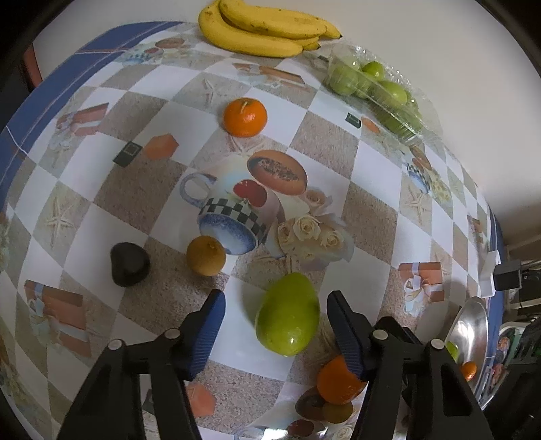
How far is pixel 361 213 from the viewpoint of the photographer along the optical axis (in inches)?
7.11

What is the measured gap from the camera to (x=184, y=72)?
0.170 meters

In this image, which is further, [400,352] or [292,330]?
[292,330]

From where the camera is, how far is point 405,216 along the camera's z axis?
19.7cm

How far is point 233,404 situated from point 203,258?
0.368ft

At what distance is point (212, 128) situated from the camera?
0.162 meters

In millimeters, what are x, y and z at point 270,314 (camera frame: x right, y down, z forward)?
(-2, 43, 112)

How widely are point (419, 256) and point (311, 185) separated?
14.7cm

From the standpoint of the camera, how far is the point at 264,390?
0.124 metres

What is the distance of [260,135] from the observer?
0.172 m

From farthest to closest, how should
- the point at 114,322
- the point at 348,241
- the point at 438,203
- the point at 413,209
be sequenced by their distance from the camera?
the point at 438,203 → the point at 413,209 → the point at 348,241 → the point at 114,322

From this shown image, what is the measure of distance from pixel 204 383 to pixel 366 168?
0.802 ft

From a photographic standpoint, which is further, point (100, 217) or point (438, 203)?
point (438, 203)

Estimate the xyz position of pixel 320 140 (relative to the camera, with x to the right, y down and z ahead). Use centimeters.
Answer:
(4.6, -9.7, 18.8)

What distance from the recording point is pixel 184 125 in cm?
15.6

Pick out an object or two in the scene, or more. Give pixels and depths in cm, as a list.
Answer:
- glossy green mango (286, 314): 11.1 cm
- small brown round fruit (205, 256): 11.8 cm
- checked tablecloth (351, 209): 17.9 cm
- dark plum (129, 263): 10.4 cm
- orange tangerine (245, 116): 14.1 cm

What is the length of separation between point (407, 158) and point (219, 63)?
0.917ft

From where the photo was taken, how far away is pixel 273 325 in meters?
0.109
